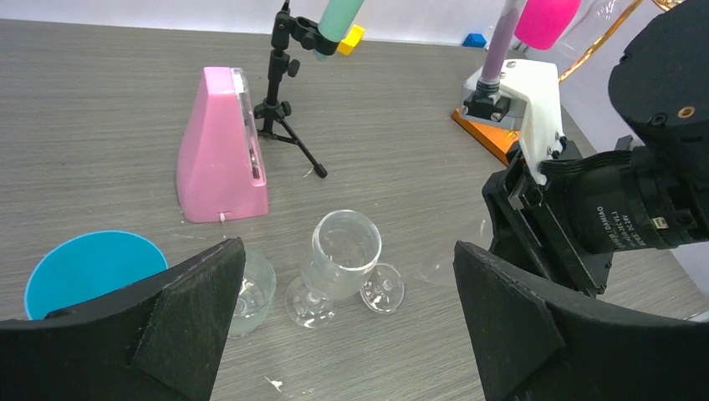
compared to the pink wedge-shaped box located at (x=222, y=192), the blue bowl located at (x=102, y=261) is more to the left in this shot.
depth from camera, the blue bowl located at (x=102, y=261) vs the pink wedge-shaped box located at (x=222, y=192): closer
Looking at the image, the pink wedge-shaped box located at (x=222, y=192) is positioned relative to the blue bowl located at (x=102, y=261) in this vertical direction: up.
